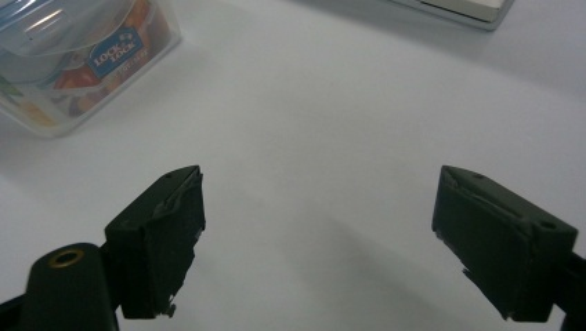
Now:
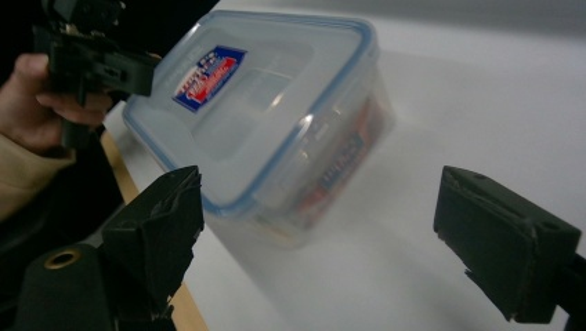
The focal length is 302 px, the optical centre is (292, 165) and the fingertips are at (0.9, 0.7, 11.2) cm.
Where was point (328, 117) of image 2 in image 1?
out of view
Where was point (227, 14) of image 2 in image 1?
out of view
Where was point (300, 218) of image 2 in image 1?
[64, 99]
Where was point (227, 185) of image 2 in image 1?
out of view
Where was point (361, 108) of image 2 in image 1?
[137, 2]
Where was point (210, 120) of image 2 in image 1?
out of view
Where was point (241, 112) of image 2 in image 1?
out of view
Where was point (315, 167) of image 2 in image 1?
[79, 38]
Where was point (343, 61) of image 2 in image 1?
out of view
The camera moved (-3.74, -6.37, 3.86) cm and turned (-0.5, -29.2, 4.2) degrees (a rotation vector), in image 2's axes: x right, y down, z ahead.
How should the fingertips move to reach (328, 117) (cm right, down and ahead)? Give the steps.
Match in image 1: out of view, so can't triangulate
Depth by eye ≈ 13.7 cm
Right of the camera = (x - centre x) * depth / focal length = (328 - 292) * 13.7 / 302 = 1.6 cm
Down from the camera = (y - centre y) * depth / focal length = (117 - 165) * 13.7 / 302 = -2.2 cm
Offset = (right, down, depth) - fingertips = (1.6, -2.2, 13.7) - (0.9, 0.7, 11.2) = (0.7, -2.9, 2.5) cm
Between the fingers? no
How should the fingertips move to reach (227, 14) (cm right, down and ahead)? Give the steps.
Match in image 1: out of view, so can't triangulate
Depth by eye ≈ 23.2 cm
Right of the camera = (x - centre x) * depth / focal length = (227 - 292) * 23.2 / 302 = -5.0 cm
Down from the camera = (y - centre y) * depth / focal length = (14 - 165) * 23.2 / 302 = -11.6 cm
Offset = (right, down, depth) - fingertips = (-5.0, -11.6, 23.2) - (0.9, 0.7, 11.2) = (-5.9, -12.3, 12.0) cm
Between the fingers? no
